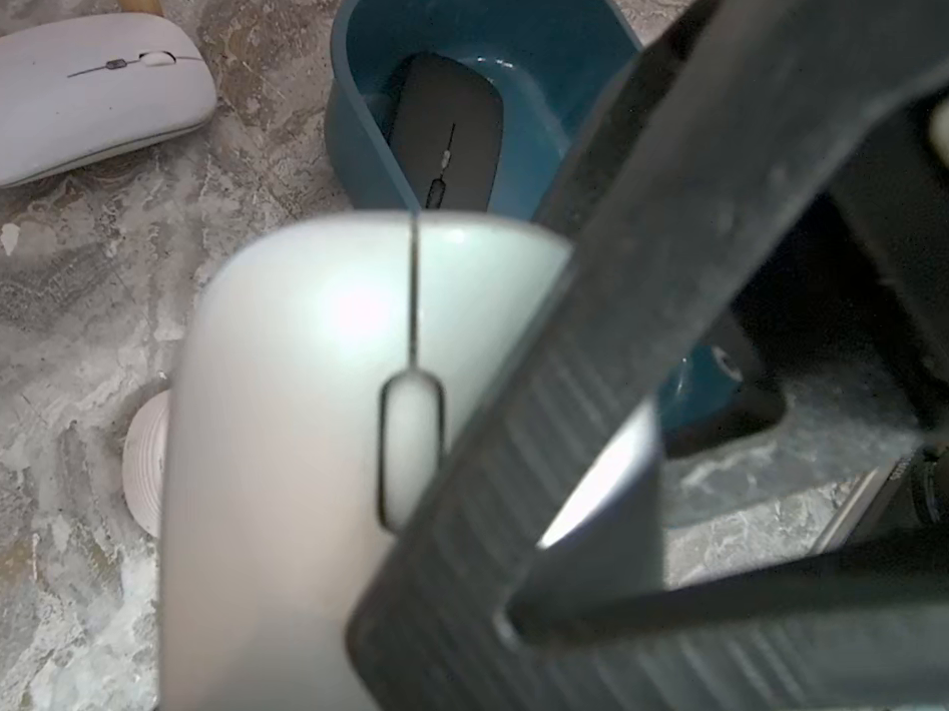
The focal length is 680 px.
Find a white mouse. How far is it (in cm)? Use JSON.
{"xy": [77, 89], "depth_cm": 26.6}
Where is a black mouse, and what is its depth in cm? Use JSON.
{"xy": [445, 127], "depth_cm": 32.7}
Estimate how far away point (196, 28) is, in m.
0.32
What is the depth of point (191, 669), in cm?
6.7
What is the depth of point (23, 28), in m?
0.29
